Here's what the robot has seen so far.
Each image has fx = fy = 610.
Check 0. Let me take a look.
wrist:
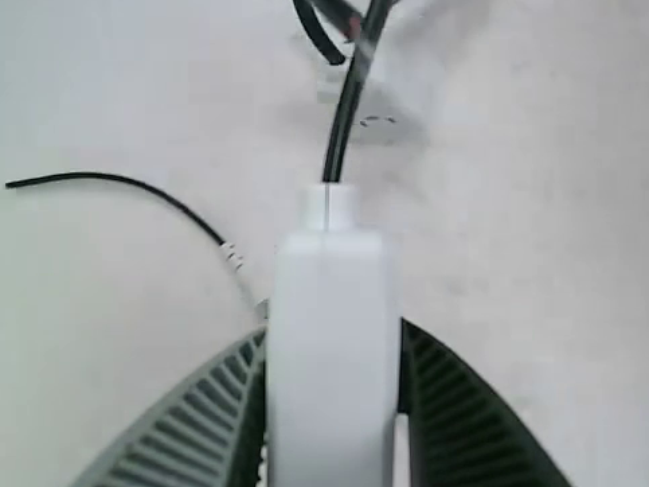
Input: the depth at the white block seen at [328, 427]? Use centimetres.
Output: 11.0 cm
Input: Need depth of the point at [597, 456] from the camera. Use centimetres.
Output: 24.0 cm
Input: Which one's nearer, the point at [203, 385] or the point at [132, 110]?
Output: the point at [203, 385]
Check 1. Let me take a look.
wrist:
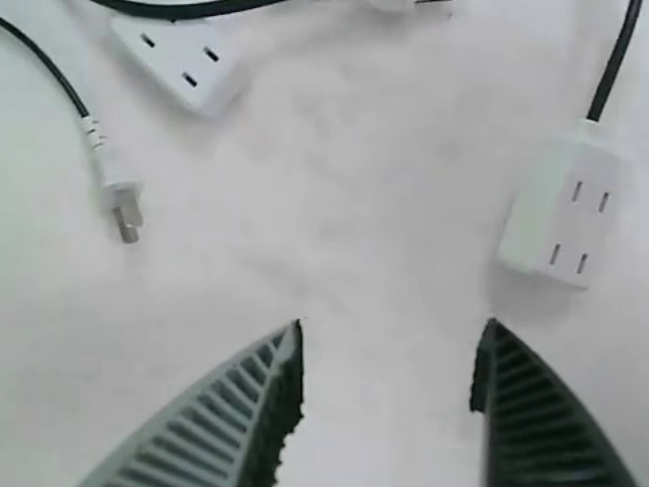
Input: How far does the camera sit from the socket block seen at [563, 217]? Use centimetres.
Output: 22.0 cm
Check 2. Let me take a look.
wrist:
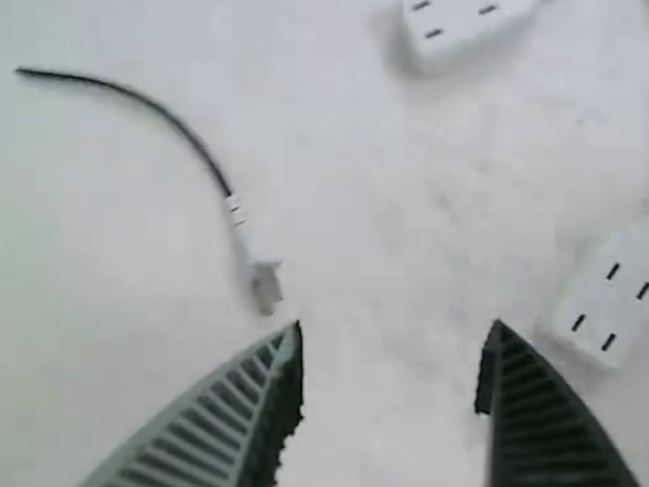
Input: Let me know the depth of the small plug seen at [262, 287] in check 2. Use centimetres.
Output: 24.9 cm
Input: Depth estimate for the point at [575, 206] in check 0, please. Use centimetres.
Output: 23.6 cm
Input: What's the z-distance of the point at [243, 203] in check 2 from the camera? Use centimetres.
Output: 26.2 cm
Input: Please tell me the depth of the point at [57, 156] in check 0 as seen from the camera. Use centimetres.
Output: 30.5 cm
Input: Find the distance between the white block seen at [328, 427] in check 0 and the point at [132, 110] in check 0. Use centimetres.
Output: 22.4 cm
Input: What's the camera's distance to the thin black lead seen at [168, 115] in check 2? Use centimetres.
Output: 27.0 cm
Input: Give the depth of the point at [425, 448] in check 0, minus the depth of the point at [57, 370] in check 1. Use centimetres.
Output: -15.5 cm
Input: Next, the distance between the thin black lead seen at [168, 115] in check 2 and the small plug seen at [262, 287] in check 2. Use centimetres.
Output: 8.9 cm
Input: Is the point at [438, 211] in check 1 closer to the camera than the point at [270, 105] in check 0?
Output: yes
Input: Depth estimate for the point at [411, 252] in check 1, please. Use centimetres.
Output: 22.9 cm
